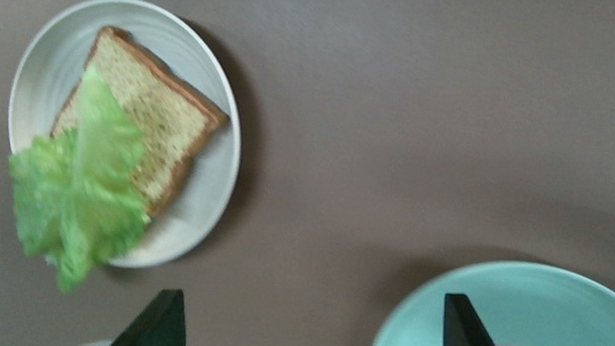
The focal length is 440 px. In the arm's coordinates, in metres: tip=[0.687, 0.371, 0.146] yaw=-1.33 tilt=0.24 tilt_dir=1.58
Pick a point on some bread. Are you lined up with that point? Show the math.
Bread: pixel (167, 111)
Going straight down, the gripper lands at: (381, 213)
Offset right in the picture ≈ -0.151 m
Offset up in the picture ≈ 0.073 m
Picture right, in the arm's axes = (cos(yaw), sin(yaw)) = (cos(-1.33), sin(-1.33)) = (0.238, -0.971)
Picture up, in the arm's axes = (-sin(yaw), cos(yaw)) = (0.971, 0.238)
Move = offset right · picture right + offset up · picture up = -0.151 · (0.238, -0.971) + 0.073 · (0.971, 0.238) = (0.035, 0.164) m
Target = tip + move = (0.687, 0.371) + (0.035, 0.164) = (0.722, 0.535) m
Length of the move = √(0.035² + 0.164²) = 0.168 m
Lined up (within 0.02 m)? 0.168 ≥ 0.02, so no
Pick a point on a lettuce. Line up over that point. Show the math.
Lettuce: pixel (81, 190)
Going straight down, the gripper lands at: (381, 213)
Offset right in the picture ≈ -0.211 m
Offset up in the picture ≈ 0.017 m
Picture right, in the arm's axes = (cos(yaw), sin(yaw)) = (cos(-1.33), sin(-1.33)) = (0.238, -0.971)
Picture up, in the arm's axes = (-sin(yaw), cos(yaw)) = (0.971, 0.238)
Move = offset right · picture right + offset up · picture up = -0.211 · (0.238, -0.971) + 0.017 · (0.971, 0.238) = (-0.034, 0.209) m
Target = tip + move = (0.687, 0.371) + (-0.034, 0.209) = (0.653, 0.580) m
Length of the move = √((-0.034)² + 0.209²) = 0.212 m
Lined up before moving (within 0.02 m)? 0.212 ≥ 0.02, so no
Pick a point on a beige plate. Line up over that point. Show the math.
Beige plate: pixel (213, 181)
Going straight down, the gripper lands at: (381, 213)
Offset right in the picture ≈ -0.125 m
Offset up in the picture ≈ 0.020 m
Picture right, in the arm's axes = (cos(yaw), sin(yaw)) = (cos(-1.33), sin(-1.33)) = (0.238, -0.971)
Picture up, in the arm's axes = (-sin(yaw), cos(yaw)) = (0.971, 0.238)
Move = offset right · picture right + offset up · picture up = -0.125 · (0.238, -0.971) + 0.020 · (0.971, 0.238) = (-0.010, 0.126) m
Target = tip + move = (0.687, 0.371) + (-0.010, 0.126) = (0.677, 0.497) m
Length of the move = √((-0.010)² + 0.126²) = 0.126 m
Lined up before moving (within 0.02 m)? 0.126 ≥ 0.02, so no
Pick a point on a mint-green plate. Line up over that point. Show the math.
Mint-green plate: pixel (552, 335)
Going straight down, the gripper lands at: (381, 213)
Offset right in the picture ≈ 0.112 m
Offset up in the picture ≈ -0.075 m
Picture right, in the arm's axes = (cos(yaw), sin(yaw)) = (cos(-1.33), sin(-1.33)) = (0.238, -0.971)
Picture up, in the arm's axes = (-sin(yaw), cos(yaw)) = (0.971, 0.238)
Move = offset right · picture right + offset up · picture up = 0.112 · (0.238, -0.971) + (-0.075) · (0.971, 0.238) = (-0.046, -0.127) m
Target = tip + move = (0.687, 0.371) + (-0.046, -0.127) = (0.641, 0.244) m
Length of the move = √((-0.046)² + (-0.127)²) = 0.135 m
Lined up before moving (within 0.02 m)? 0.135 ≥ 0.02, so no
